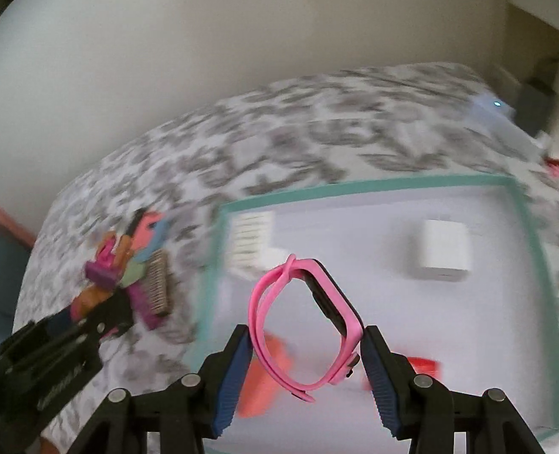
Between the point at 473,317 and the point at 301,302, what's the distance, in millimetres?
147 mm
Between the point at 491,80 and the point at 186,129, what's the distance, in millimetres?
651 mm
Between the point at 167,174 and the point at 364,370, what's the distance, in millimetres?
397 mm
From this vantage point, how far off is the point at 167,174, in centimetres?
40.3 cm
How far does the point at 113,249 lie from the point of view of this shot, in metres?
0.150 m
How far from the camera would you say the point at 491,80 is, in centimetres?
35.8 cm
